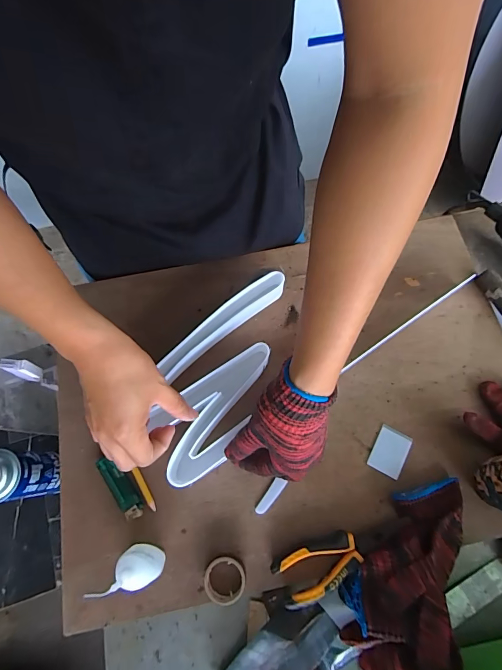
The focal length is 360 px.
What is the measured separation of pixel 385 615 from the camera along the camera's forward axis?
0.356 metres

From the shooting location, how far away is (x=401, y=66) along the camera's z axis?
0.708ft

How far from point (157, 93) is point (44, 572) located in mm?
685

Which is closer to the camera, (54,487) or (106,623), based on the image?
(106,623)

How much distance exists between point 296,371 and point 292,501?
0.193 metres

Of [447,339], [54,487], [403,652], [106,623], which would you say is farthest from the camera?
[54,487]

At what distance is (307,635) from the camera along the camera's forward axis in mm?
376

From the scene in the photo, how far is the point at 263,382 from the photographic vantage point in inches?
18.68

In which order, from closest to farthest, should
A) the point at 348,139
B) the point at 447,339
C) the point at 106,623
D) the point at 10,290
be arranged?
the point at 348,139, the point at 10,290, the point at 106,623, the point at 447,339

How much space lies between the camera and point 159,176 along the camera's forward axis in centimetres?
31.1

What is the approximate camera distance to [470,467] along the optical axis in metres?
0.433

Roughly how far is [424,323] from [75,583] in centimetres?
52.1

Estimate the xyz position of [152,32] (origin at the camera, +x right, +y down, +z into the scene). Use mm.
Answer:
(-52, -159, 188)

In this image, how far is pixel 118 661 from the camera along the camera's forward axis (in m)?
0.397

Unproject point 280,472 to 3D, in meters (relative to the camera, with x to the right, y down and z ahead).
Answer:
(0.031, 0.141, 0.371)

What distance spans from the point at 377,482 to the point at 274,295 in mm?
266

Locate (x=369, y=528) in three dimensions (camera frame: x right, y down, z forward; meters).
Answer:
(0.134, 0.219, 0.411)

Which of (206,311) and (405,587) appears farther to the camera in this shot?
(206,311)

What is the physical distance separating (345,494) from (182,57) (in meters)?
0.439

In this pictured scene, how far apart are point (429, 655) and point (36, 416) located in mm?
558

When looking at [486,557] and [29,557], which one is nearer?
[486,557]

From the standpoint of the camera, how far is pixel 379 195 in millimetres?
260

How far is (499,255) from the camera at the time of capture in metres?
0.537
